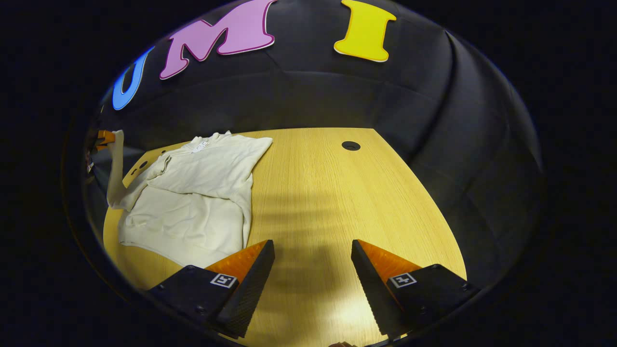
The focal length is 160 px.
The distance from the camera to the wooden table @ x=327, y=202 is 28 cm.
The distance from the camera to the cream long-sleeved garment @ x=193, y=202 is 25 cm.
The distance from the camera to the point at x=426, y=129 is 45 cm.
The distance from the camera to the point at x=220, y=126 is 45 cm.
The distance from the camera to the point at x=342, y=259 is 19 cm.
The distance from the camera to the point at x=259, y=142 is 41 cm.
